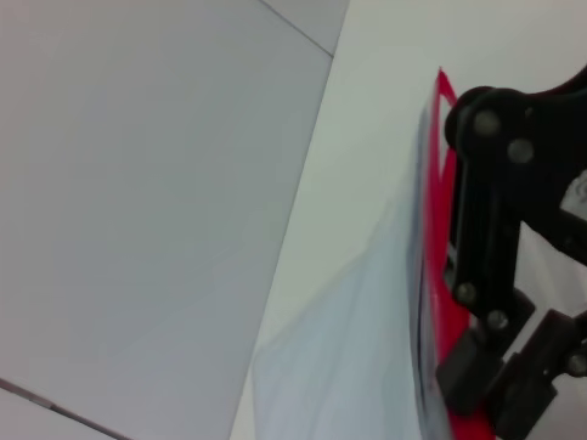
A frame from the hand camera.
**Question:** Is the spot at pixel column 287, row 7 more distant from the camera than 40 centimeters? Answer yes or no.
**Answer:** yes

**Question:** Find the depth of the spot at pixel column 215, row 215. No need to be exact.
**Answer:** ~54 centimeters

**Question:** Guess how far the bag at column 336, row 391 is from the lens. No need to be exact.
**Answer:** ~40 centimeters

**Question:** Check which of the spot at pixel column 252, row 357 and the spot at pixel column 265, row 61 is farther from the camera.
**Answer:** the spot at pixel column 265, row 61

